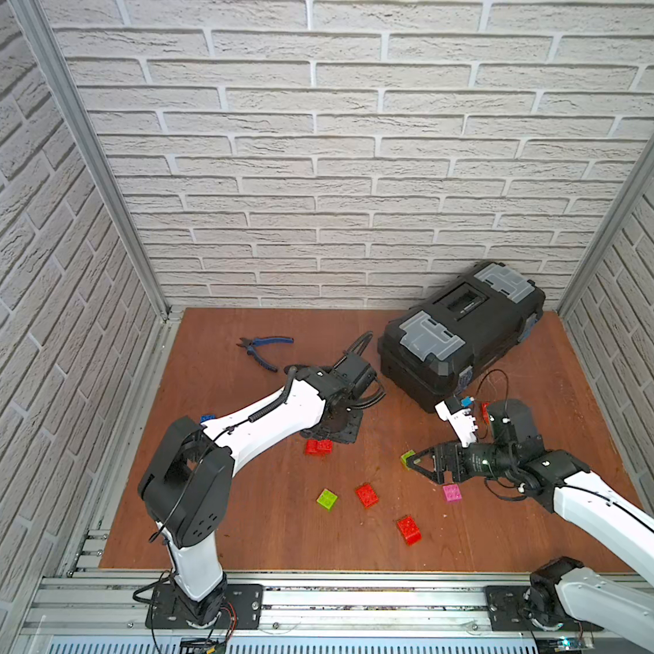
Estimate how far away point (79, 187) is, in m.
0.877
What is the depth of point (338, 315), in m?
1.227
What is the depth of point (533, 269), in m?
1.169
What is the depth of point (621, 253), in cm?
101.8
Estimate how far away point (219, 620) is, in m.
0.740
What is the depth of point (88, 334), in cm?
90.7
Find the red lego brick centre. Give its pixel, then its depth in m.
(366, 494), 0.878 m
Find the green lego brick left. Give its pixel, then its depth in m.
(326, 499), 0.868 m
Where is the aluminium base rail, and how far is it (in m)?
(311, 623), 0.748 m
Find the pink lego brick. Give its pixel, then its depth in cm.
(451, 491), 88.1 cm
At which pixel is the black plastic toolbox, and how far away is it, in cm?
(427, 354), 90.5 cm
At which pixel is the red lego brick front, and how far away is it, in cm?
(410, 530), 83.2 cm
